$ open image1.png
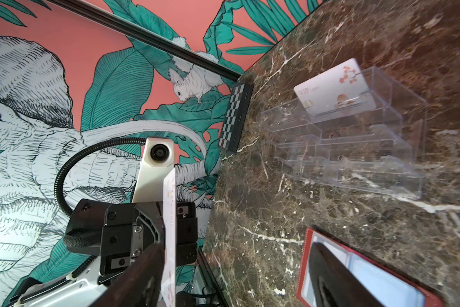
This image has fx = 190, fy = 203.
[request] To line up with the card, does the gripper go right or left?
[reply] right
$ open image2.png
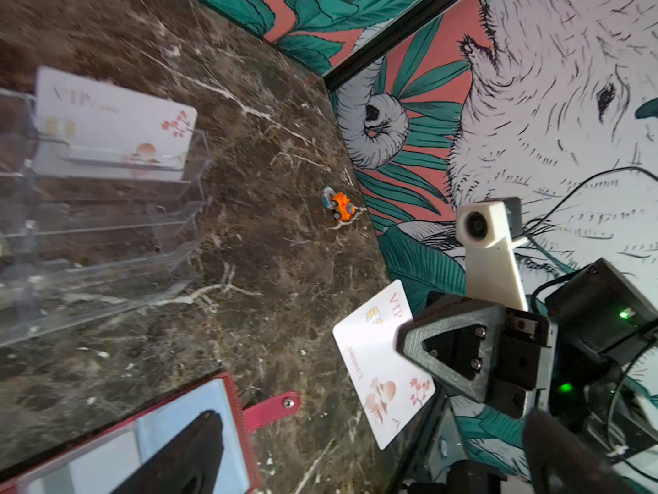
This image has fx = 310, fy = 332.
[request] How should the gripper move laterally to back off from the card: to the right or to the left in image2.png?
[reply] right
